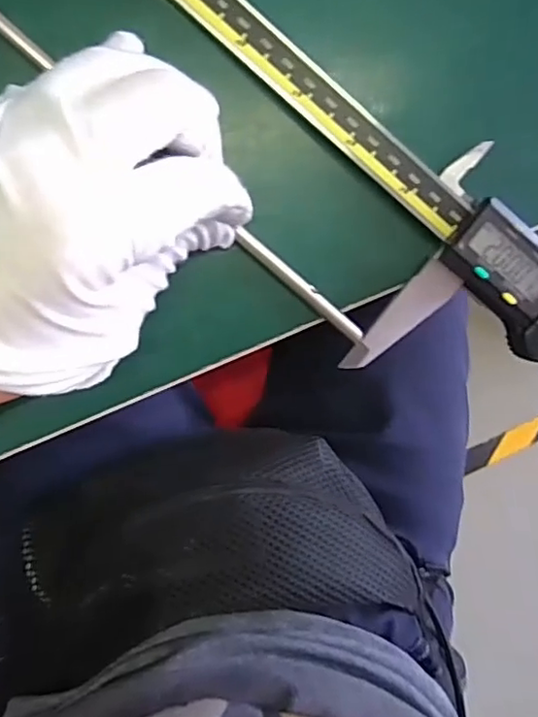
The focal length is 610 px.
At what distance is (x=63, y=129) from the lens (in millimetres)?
148

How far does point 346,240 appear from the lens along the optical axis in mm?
227

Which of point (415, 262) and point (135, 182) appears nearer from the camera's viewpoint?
point (135, 182)

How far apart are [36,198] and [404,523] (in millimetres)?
379

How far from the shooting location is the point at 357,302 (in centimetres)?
23.0

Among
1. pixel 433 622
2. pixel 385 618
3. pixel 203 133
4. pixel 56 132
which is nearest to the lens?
pixel 56 132

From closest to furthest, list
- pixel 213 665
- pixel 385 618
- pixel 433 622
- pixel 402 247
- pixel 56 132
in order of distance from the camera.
pixel 56 132 < pixel 402 247 < pixel 213 665 < pixel 385 618 < pixel 433 622

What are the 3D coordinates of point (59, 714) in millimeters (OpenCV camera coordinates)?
(-102, 171, 309)

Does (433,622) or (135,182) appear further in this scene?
(433,622)

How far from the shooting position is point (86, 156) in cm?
15.2

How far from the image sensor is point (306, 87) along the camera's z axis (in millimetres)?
208

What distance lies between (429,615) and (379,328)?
0.808ft

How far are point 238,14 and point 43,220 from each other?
0.111 meters

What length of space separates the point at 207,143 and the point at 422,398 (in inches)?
12.62

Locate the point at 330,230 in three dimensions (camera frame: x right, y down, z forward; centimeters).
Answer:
(2.3, -4.9, 22.6)

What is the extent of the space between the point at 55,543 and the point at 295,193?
0.823ft

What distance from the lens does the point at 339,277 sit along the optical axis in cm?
22.8

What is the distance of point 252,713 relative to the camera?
260 mm

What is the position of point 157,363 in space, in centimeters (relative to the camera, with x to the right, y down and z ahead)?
(-4.1, 0.1, 22.2)

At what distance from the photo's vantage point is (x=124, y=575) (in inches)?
12.50

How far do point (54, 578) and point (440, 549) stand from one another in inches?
11.57

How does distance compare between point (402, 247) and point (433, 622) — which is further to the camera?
point (433, 622)

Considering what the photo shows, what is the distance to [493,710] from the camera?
460 millimetres
